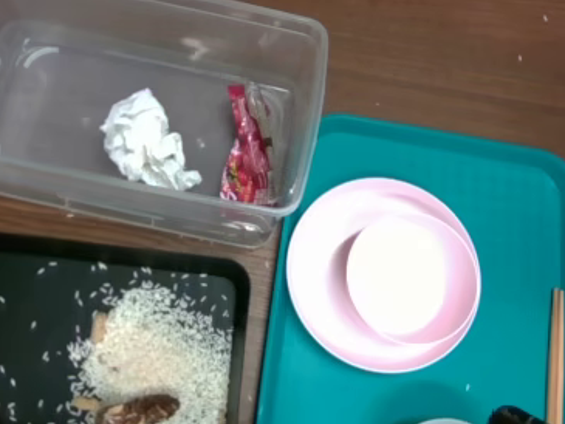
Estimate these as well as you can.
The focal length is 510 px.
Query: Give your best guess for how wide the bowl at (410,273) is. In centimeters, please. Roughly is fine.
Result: Approximately 12 cm
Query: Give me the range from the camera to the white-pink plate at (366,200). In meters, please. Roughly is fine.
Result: Approximately 0.49 m
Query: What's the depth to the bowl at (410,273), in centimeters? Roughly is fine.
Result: Approximately 48 cm
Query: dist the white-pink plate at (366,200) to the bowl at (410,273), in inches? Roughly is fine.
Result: Approximately 3 in
